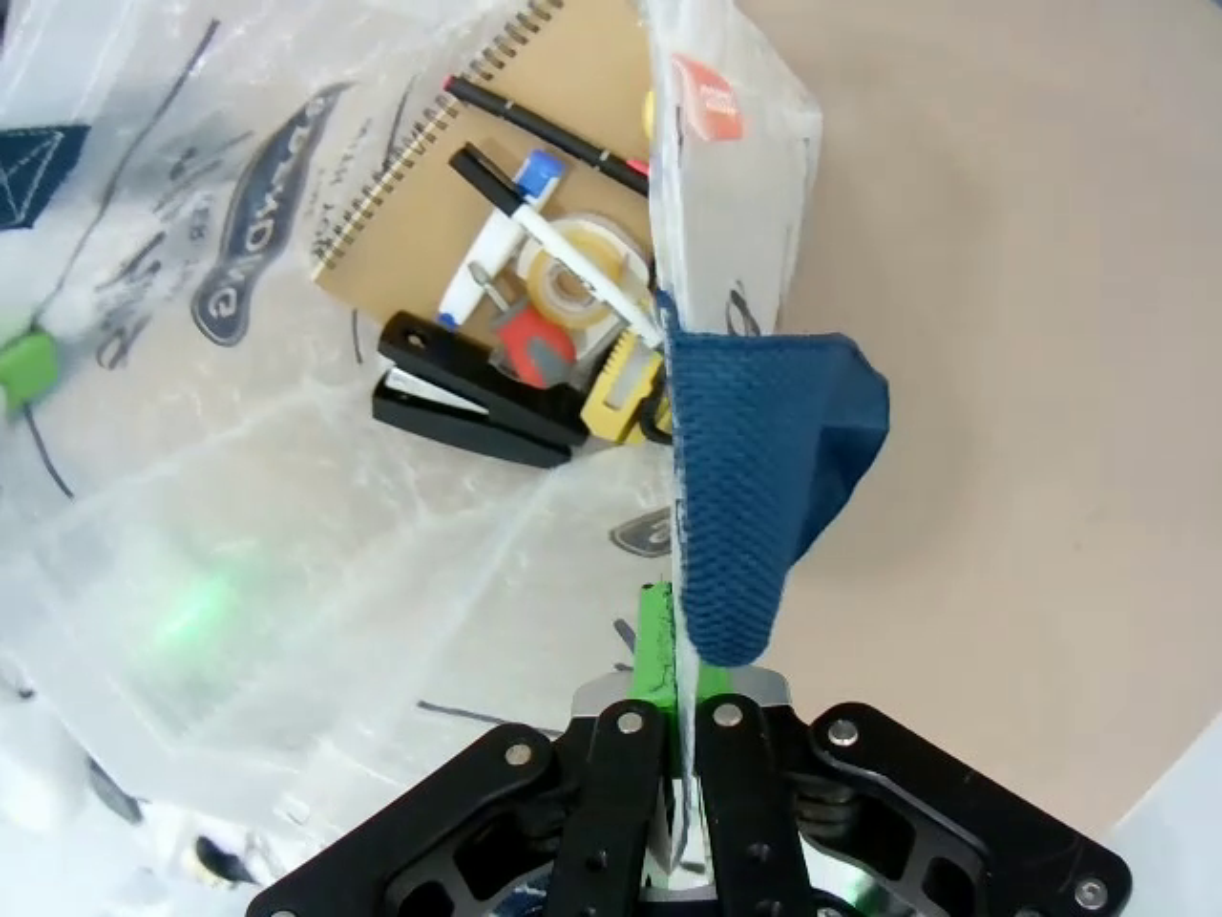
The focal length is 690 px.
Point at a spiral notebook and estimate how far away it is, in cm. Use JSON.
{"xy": [413, 258], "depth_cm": 33.4}
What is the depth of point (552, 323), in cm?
32.4
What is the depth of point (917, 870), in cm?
8.4
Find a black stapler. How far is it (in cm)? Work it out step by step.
Pixel: (524, 425)
Endpoints: (397, 367), (583, 442)
Size in pixels = sqrt((583 - 397)**2 + (442 - 367)**2) = 201 px
Physical size ~ 10.2 cm
Distance from the camera = focal length * physical size / size in pixels = 690 * 10.2 / 201 = 35.0 cm
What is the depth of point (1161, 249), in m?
0.266
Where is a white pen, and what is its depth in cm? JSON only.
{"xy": [482, 172], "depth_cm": 29.4}
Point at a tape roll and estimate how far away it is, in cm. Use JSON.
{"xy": [558, 295], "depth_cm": 32.4}
